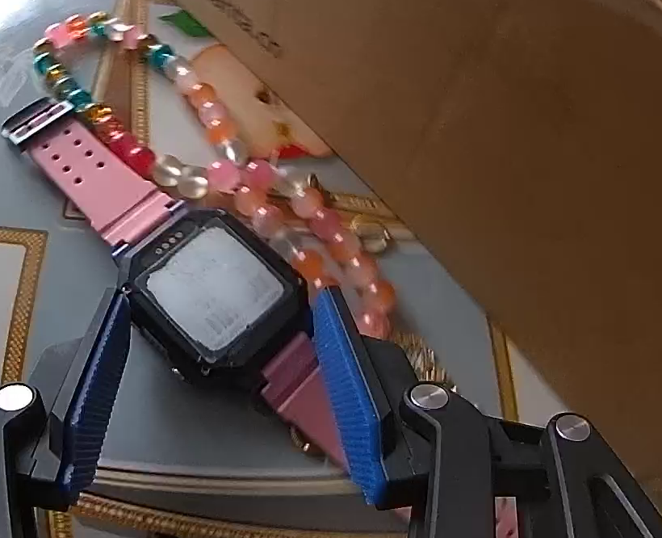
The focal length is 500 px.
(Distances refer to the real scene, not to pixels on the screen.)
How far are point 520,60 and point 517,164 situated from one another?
0.105 ft

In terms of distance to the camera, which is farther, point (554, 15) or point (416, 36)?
point (416, 36)

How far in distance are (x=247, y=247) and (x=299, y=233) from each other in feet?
0.12

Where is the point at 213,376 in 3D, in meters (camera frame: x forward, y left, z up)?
(0.127, 0.030, -0.029)

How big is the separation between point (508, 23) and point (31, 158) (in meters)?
0.16

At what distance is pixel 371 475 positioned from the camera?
8.0cm

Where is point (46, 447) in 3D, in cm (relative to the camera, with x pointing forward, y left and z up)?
(6.9, 4.4, -3.1)

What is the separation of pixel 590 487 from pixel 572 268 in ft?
0.29

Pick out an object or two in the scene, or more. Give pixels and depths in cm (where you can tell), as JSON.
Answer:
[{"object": "brown cardboard box", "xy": [497, 70], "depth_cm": 12.0}, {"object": "pink-strapped digital watch", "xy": [207, 290]}, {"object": "colourful bead necklace", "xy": [207, 119]}]

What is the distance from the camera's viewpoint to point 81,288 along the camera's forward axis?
0.15 m

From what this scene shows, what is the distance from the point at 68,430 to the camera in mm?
72

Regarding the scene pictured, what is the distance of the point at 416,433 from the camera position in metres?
0.09

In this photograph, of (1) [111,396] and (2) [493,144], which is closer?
(1) [111,396]

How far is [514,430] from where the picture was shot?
8.9 centimetres

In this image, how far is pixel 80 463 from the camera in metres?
0.07

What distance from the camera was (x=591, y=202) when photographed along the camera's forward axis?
0.13 metres

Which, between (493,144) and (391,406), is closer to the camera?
(391,406)

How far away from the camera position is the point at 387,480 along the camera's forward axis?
0.08m
